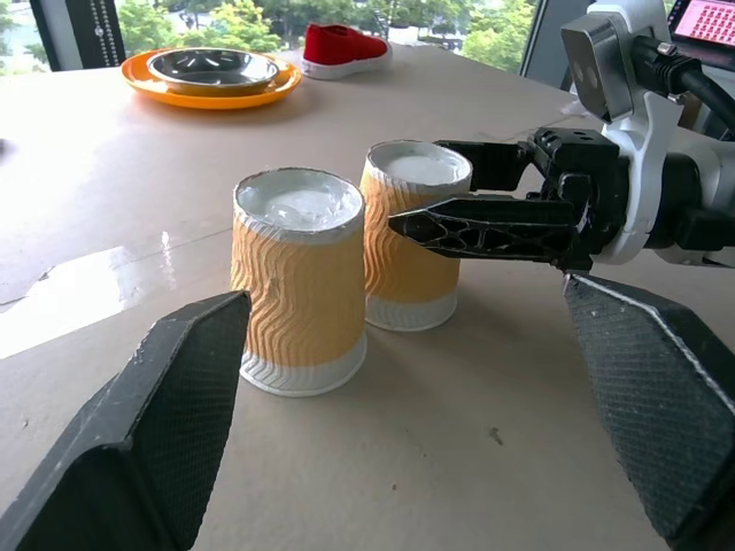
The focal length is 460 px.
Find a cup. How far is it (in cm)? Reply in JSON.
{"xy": [300, 217], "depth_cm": 18.7}
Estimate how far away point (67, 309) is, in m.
0.247
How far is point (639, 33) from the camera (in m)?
0.175
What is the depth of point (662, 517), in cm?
6.8
